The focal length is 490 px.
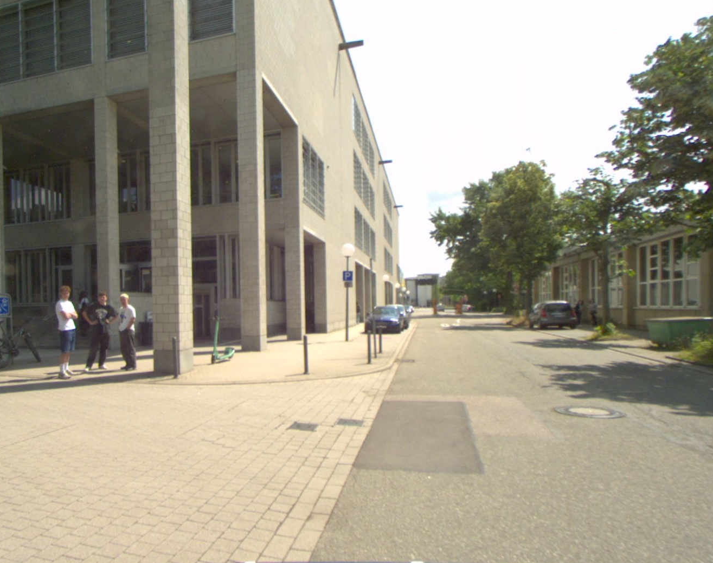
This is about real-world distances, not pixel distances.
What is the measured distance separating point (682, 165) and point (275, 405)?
12.2 m

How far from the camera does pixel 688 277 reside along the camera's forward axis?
2363cm

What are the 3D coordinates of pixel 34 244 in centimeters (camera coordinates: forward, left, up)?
(2234, 1633, 197)

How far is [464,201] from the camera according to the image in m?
71.3

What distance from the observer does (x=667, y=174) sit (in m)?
14.7

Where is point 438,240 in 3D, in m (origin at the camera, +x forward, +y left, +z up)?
(73.42, -10.31, 5.43)

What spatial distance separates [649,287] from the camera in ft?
89.5

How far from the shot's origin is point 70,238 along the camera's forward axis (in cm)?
2213

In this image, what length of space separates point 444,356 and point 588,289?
77.0 feet

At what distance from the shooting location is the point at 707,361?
43.5 feet

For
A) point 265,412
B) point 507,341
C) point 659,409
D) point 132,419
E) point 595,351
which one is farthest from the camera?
point 507,341

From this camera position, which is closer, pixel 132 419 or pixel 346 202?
pixel 132 419

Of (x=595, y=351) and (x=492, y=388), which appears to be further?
(x=595, y=351)

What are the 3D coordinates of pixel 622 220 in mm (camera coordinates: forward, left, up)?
(21617, -9630, 2187)

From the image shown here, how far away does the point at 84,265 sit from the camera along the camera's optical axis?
21949 mm

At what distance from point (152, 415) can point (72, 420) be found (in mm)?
1138

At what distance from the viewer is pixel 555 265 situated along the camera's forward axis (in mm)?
43112

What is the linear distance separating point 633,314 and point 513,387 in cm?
2106

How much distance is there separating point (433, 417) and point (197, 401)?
3827 mm

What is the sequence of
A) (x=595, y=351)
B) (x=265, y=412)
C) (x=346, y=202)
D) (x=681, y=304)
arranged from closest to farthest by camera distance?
(x=265, y=412) → (x=595, y=351) → (x=681, y=304) → (x=346, y=202)

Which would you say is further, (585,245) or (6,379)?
(585,245)

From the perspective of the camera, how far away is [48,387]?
8.72 m

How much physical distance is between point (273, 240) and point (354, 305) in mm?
14136
